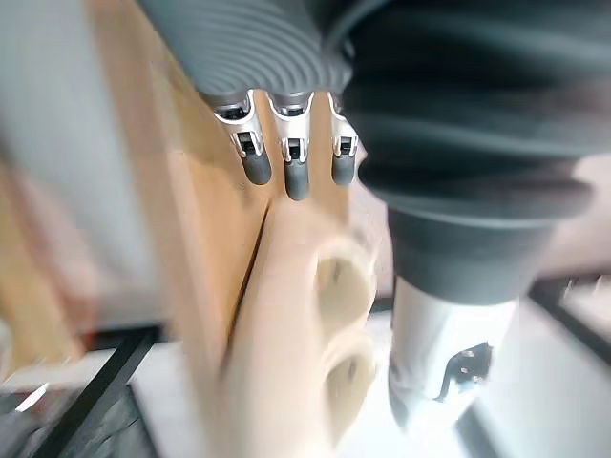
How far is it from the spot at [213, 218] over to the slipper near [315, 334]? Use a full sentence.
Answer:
The distance of the spot at [213, 218] from the slipper near [315, 334] is about 56 millimetres.
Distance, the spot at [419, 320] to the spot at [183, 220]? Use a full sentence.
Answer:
The spot at [183, 220] lies at a distance from the spot at [419, 320] of about 67 millimetres.
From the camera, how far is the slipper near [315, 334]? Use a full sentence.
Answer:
The z-distance from the camera to the slipper near [315, 334] is 108 millimetres.
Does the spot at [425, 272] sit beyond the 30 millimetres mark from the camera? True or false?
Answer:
true
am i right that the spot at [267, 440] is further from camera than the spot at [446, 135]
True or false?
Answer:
true
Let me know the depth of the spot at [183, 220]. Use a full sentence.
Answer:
In camera coordinates, the spot at [183, 220] has a depth of 82 millimetres.
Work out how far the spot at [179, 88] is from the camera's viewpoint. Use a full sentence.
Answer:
The spot at [179, 88] has a depth from the camera of 78 millimetres.
